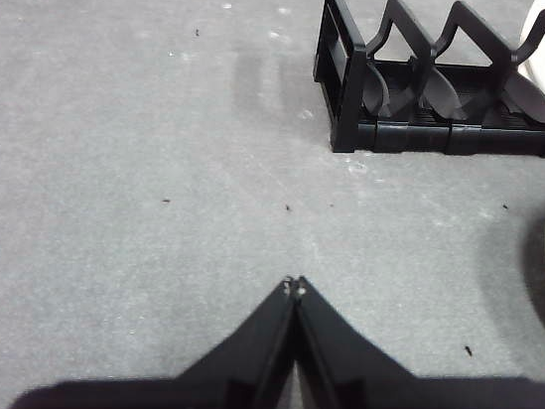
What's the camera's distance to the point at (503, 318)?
The photo places the point at (503, 318) at a depth of 224 millimetres.
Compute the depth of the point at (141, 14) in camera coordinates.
Relative to the camera, the point at (141, 14) sits at a depth of 451 millimetres.
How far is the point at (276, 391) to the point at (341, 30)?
The point at (276, 391) and the point at (341, 30) sit about 271 millimetres from each other.
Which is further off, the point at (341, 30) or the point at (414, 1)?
Between the point at (341, 30) and the point at (414, 1), the more distant from the lens is the point at (414, 1).
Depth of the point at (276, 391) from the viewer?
In this image, the depth of the point at (276, 391) is roughly 95 millimetres.
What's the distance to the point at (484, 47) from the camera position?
Relative to the camera, the point at (484, 47) sits at a depth of 320 millimetres.
